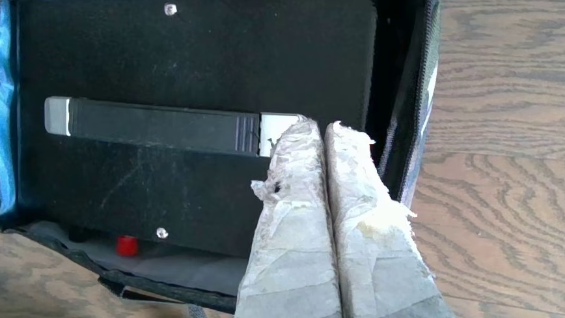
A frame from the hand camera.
Operator: Depth estimate for the case seen at x=192, y=55, please. Use mm. A rough figure will do. Answer in a sentence.
Robot: The camera is 264 millimetres from the case seen at x=192, y=55.
Operator: The surface at x=14, y=12 nearer to the lens than the surface at x=474, y=211? (yes/no)
Robot: Yes.
Operator: Report the depth value at the surface at x=67, y=277. Use mm. A rough figure will do. Tell me briefly.
Robot: 505 millimetres from the camera.
Operator: quick check: the surface at x=534, y=88 or the surface at x=229, y=225 closer to cam? Tell me briefly.
Robot: The surface at x=229, y=225, I think.
Operator: What is the distance between the camera and the surface at x=95, y=6? Use mm. A rough figure will do. Tell me briefly.
Robot: Somewhere near 285 millimetres.
Operator: The surface at x=124, y=129 from the case seen at x=192, y=55, distance? Use mm. A rough figure will do. Tell me briefly.
Robot: Roughly 65 millimetres.
Operator: please estimate depth for the surface at x=124, y=129
Use mm. A rough figure will do. Tell me briefly.
Robot: Roughly 270 millimetres from the viewpoint.
